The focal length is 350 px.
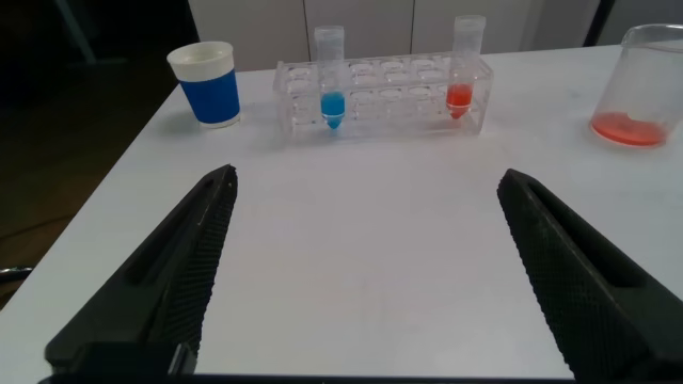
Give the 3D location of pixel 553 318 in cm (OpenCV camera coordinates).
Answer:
(5.5, 3.2, 8.6)

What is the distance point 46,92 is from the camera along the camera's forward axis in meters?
2.623

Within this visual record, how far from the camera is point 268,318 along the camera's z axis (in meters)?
0.245

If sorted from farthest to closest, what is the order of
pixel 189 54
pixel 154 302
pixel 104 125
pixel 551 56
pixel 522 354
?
pixel 104 125 → pixel 551 56 → pixel 189 54 → pixel 522 354 → pixel 154 302

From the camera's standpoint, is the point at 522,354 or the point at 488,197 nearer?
the point at 522,354

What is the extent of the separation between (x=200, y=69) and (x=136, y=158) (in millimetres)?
133

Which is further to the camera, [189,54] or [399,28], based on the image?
[399,28]

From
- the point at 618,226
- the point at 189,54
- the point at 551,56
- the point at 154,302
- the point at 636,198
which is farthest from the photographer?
the point at 551,56

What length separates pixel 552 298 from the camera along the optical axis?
0.086 meters

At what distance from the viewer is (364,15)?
1.268 m

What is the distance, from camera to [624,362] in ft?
0.211

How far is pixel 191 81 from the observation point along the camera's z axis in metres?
0.411

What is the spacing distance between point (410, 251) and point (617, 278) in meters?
0.210

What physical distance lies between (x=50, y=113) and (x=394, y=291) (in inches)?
116.70

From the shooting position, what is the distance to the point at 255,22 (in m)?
1.186

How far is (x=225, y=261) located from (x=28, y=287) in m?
0.161

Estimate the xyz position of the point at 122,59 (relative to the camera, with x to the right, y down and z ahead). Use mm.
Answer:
(-1909, -1181, 3064)

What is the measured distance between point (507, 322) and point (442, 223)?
0.097 m

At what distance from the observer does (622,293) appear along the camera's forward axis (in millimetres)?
69

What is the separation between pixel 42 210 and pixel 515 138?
1.986 m

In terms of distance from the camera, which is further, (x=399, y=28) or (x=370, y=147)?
(x=399, y=28)

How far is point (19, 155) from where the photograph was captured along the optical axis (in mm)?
1972

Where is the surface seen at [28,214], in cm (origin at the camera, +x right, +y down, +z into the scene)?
(-141.6, 11.1, 157.5)
